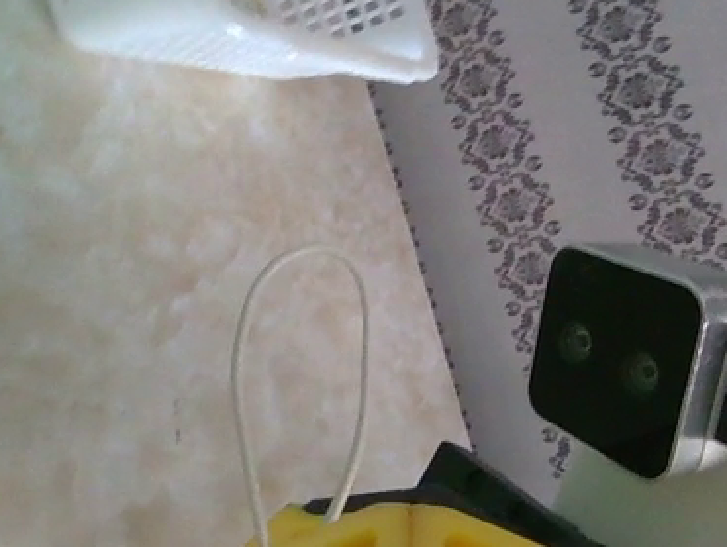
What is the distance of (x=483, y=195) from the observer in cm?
70.5

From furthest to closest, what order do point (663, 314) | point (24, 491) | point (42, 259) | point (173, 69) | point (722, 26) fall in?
point (722, 26) > point (173, 69) > point (42, 259) > point (24, 491) > point (663, 314)

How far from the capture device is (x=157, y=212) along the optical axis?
15.49 inches

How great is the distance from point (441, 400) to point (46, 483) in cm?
37.1

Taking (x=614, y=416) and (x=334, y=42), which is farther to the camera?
(x=334, y=42)

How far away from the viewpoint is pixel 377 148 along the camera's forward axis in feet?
2.112

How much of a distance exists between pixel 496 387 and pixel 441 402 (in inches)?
4.32

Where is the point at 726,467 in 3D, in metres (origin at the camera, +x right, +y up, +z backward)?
(0.073, -0.039, -0.152)

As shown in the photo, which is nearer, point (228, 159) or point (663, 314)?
point (663, 314)

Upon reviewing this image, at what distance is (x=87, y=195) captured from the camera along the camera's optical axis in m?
0.356

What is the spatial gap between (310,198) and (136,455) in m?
0.236

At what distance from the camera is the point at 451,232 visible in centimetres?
72.1

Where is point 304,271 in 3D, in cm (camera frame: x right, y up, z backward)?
(-3.7, 0.2, -49.8)

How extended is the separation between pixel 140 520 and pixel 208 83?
0.252m

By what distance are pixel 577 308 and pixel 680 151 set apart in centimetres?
52.0

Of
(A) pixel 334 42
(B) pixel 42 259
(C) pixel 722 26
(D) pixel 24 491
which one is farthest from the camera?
(C) pixel 722 26

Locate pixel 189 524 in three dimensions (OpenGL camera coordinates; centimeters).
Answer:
(-7.9, -11.4, -35.5)

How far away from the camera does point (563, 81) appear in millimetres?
664

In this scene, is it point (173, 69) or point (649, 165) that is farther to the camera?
point (649, 165)

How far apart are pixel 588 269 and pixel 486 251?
0.551 meters

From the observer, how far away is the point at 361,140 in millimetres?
622

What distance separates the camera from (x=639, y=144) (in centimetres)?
63.8

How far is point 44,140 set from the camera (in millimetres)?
343
